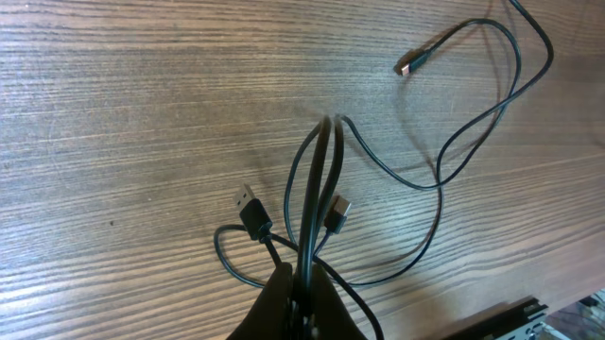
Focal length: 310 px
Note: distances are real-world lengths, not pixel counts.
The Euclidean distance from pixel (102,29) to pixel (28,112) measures 58 millimetres.
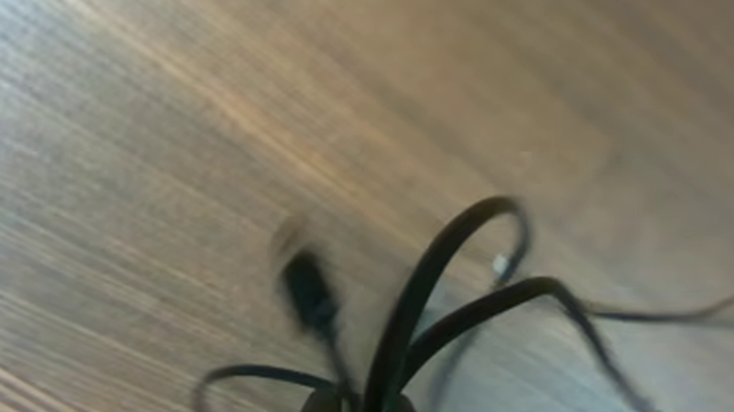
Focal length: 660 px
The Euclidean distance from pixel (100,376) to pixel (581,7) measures 259 millimetres.
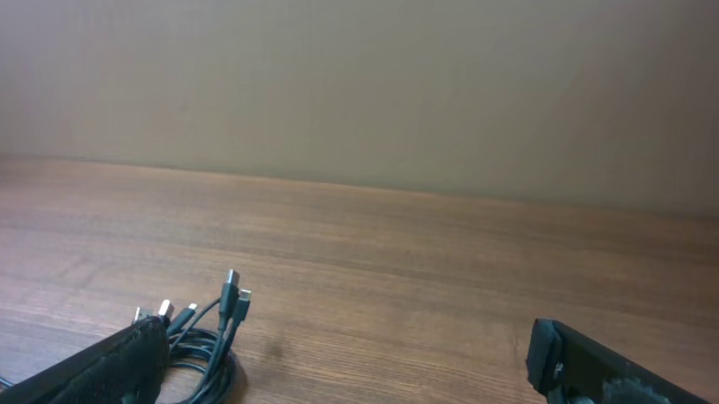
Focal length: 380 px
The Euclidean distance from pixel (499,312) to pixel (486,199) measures 268 millimetres.
